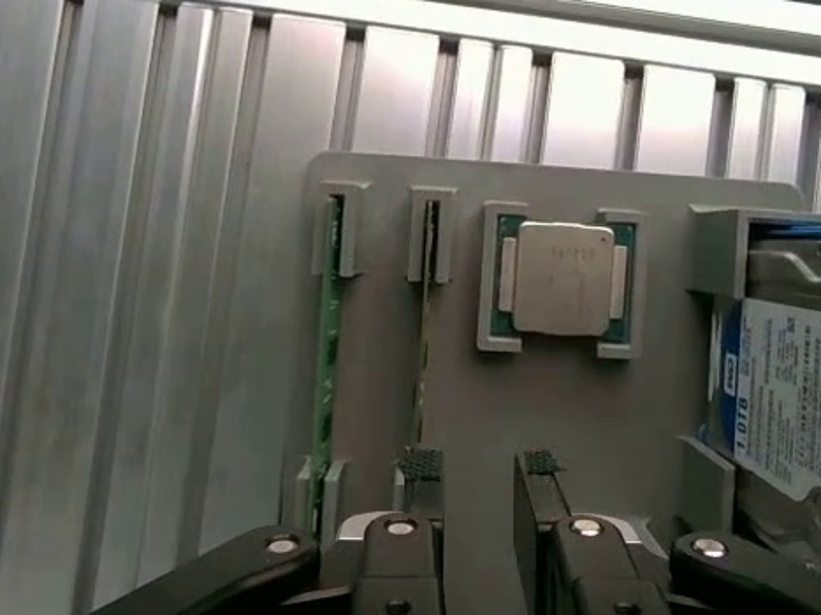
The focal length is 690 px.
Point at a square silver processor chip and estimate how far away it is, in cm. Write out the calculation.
Position in the image: (561, 290)
Edges: (560, 335), (565, 224)
Apparent size = sqrt((565 - 560)**2 + (335 - 224)**2) = 111 px
True size ~ 4.3 cm
Depth = focal length * true size / apparent size = 690 * 4.3 / 111 = 26.7 cm
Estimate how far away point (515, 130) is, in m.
0.29
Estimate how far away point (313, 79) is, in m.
0.29
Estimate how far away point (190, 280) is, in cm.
28.4
